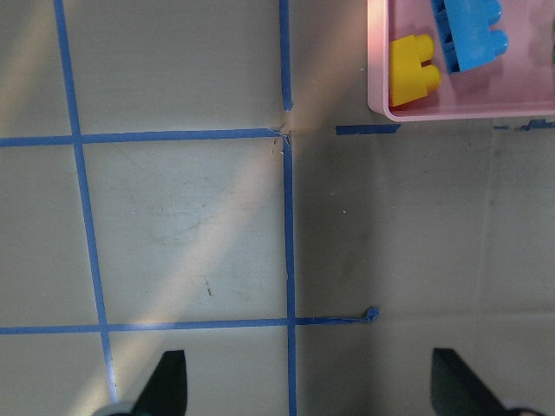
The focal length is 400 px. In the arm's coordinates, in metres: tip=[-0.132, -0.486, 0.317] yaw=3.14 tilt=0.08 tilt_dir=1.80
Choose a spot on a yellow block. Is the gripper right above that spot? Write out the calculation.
Yellow block: at (413, 80)
Where the gripper would land: (286, 206)
Error right in the image: about 0.132 m
Error up in the image: about 0.136 m
Image right, in the arm's axes = (cos(yaw), sin(yaw)) = (cos(3.14), sin(3.14)) = (-1.000, 0.002)
Image up, in the arm's axes = (-sin(yaw), cos(yaw)) = (-0.002, -1.000)
Move = error right * image right + error up * image up = 0.132 * (-1.000, 0.002) + 0.136 * (-0.002, -1.000) = (-0.132, -0.136) m
New position = tip + move = (-0.132, -0.486) + (-0.132, -0.136) = (-0.264, -0.622) m
Distance to move = sqrt((-0.132)^2 + (-0.136)^2) = 0.190 m
Lined up (within 0.02 m)? 0.190 >= 0.02, so no
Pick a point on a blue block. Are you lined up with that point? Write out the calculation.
Blue block: at (471, 45)
Where the gripper would land: (286, 206)
Error right in the image: about 0.190 m
Error up in the image: about 0.169 m
Image right, in the arm's axes = (cos(yaw), sin(yaw)) = (cos(3.14), sin(3.14)) = (-1.000, 0.002)
Image up, in the arm's axes = (-sin(yaw), cos(yaw)) = (-0.002, -1.000)
Move = error right * image right + error up * image up = 0.190 * (-1.000, 0.002) + 0.169 * (-0.002, -1.000) = (-0.190, -0.169) m
New position = tip + move = (-0.132, -0.486) + (-0.190, -0.169) = (-0.322, -0.655) m
Distance to move = sqrt((-0.190)^2 + (-0.169)^2) = 0.254 m
Lined up (within 0.02 m)? 0.254 >= 0.02, so no
